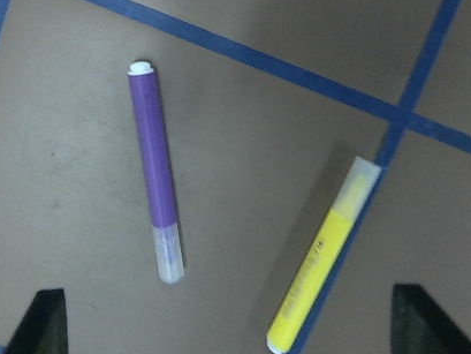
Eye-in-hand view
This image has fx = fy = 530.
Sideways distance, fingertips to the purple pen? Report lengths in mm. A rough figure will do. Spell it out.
Left by thirty millimetres.
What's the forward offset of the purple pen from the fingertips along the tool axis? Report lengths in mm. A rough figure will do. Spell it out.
One hundred fifty-four millimetres.
